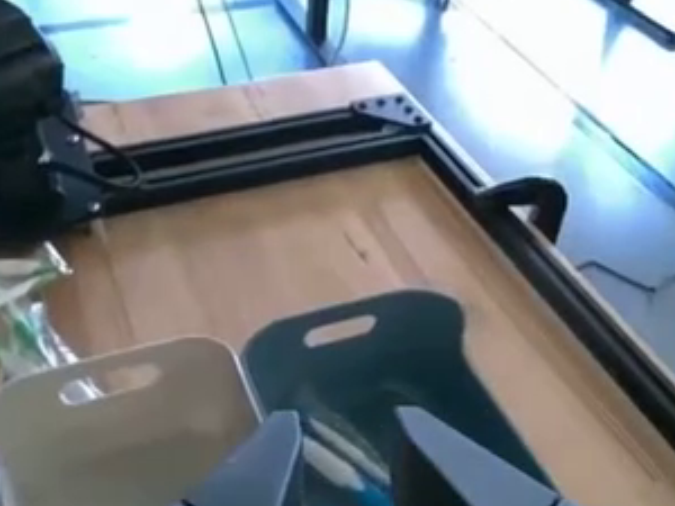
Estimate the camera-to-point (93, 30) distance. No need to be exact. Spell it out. Two hundred seventy-one centimetres
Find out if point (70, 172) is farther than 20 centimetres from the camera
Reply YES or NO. YES
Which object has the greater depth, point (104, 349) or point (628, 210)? Point (628, 210)
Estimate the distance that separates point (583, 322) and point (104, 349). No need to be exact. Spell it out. Thirty-five centimetres
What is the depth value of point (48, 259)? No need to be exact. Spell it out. Fifty-four centimetres
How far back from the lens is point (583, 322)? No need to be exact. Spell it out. Fifty-four centimetres
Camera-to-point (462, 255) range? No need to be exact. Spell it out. Sixty centimetres
